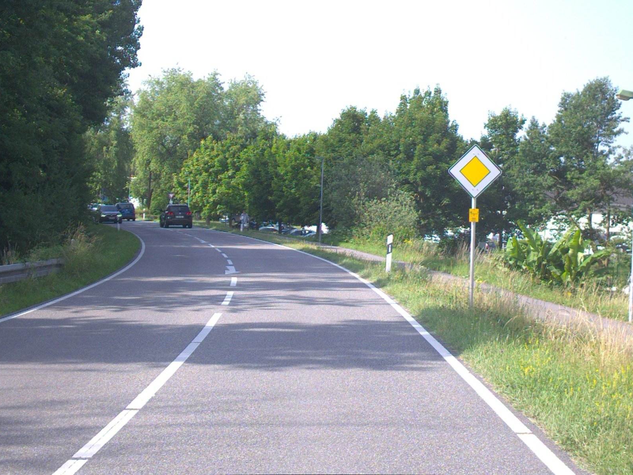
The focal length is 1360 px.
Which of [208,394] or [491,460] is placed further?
[208,394]

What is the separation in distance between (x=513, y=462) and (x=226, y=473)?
1.97m

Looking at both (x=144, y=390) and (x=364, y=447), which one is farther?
(x=144, y=390)

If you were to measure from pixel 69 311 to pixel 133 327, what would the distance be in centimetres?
390

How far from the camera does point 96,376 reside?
44.2 ft

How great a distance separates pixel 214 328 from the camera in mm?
19510

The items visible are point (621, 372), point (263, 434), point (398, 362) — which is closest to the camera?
point (263, 434)

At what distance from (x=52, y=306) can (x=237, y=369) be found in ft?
34.3

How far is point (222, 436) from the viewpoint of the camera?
9918 millimetres

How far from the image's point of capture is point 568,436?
9.62 m

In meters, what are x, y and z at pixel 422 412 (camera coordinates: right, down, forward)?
(0.88, 1.44, 11.23)

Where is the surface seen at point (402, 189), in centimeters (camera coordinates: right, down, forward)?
(476, -262, 7499)

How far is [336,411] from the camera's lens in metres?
11.2

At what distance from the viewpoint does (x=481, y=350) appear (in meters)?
15.3

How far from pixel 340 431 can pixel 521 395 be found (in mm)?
2049

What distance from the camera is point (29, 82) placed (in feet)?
144

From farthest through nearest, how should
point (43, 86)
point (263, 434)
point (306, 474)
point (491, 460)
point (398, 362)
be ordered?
1. point (43, 86)
2. point (398, 362)
3. point (263, 434)
4. point (491, 460)
5. point (306, 474)

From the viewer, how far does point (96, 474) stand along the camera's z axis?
27.6 ft

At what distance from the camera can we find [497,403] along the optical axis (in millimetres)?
11873

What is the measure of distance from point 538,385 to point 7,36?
3316cm

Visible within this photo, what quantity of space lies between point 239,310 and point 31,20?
23166 mm

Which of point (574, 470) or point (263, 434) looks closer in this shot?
point (574, 470)

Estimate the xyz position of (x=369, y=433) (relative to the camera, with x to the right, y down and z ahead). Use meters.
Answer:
(0.40, 1.46, 10.13)
